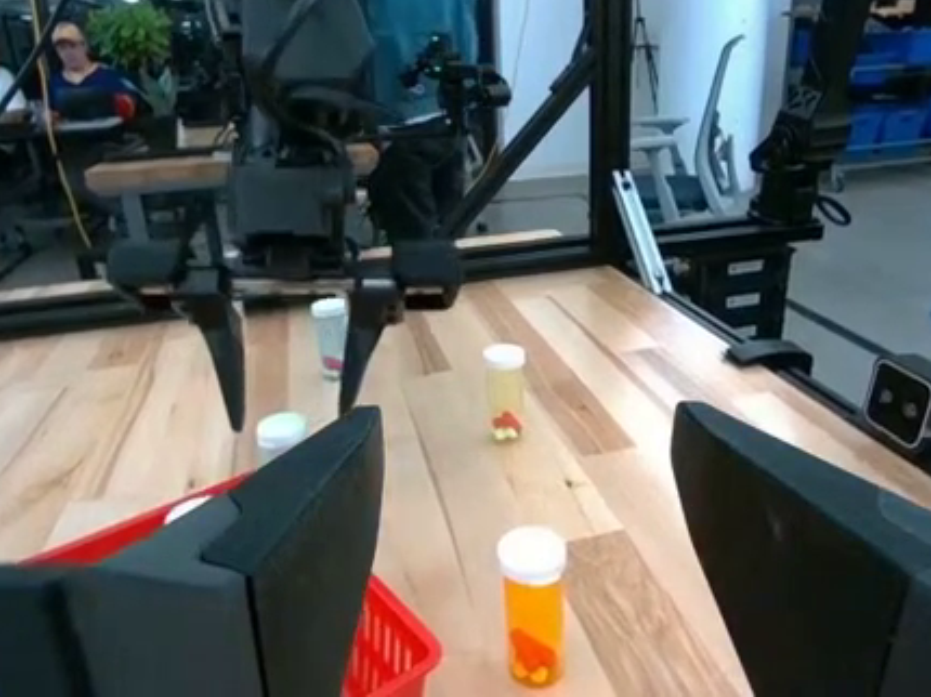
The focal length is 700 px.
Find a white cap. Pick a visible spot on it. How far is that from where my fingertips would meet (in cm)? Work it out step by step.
Where the fingertips would meet: at (535, 438), depth ≈ 11.0 cm
White cap: at (531, 546), depth ≈ 27.5 cm
Forward = object depth − fingertip depth = 27.5 − 11.0 = 16.5 cm
Right of the fingertips ≈ 1.4 cm
Down from the fingertips ≈ 7.2 cm
Straight-line distance = √(forward² + right² + down²) = √(16.5² + 1.4² + 7.2²) = 18.1 cm
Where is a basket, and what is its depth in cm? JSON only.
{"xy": [395, 654], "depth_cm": 25.0}
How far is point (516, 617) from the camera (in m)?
0.279
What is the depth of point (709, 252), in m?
0.883
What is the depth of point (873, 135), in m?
4.359
